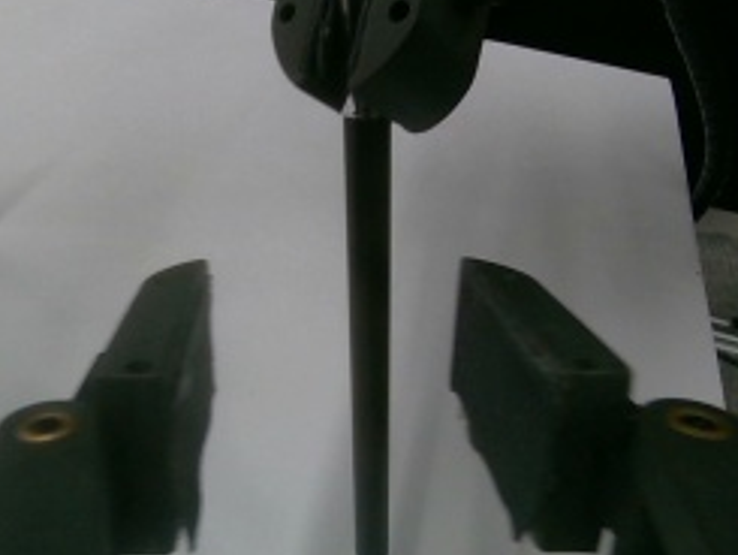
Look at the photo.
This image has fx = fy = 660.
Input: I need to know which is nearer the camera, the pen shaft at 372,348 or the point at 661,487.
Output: the point at 661,487
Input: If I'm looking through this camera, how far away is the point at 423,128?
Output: roughly 10.6 centimetres
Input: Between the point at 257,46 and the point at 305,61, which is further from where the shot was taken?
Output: the point at 257,46
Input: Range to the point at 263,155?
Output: roughly 32.6 centimetres
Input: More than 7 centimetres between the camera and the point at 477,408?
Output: yes
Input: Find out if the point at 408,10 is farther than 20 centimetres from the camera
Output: no
